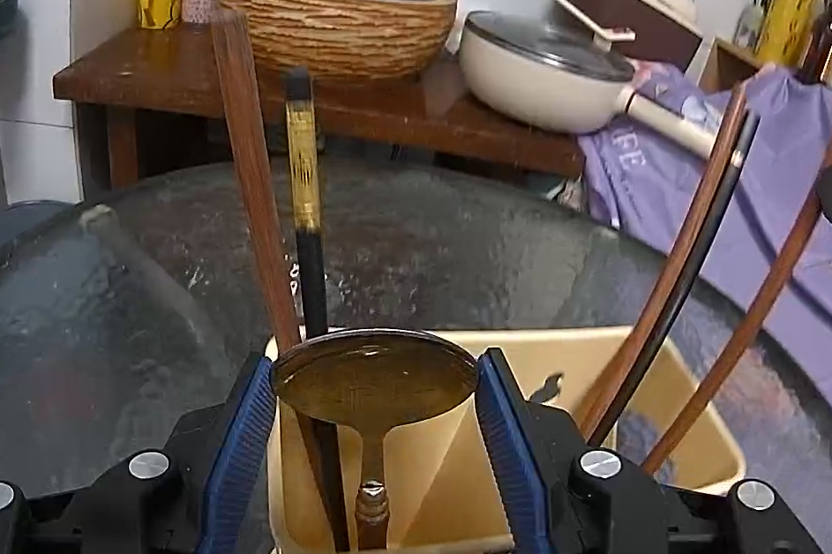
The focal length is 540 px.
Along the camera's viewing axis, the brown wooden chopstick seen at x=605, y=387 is 18.3 cm out.
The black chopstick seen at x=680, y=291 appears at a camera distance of 17.1 cm.
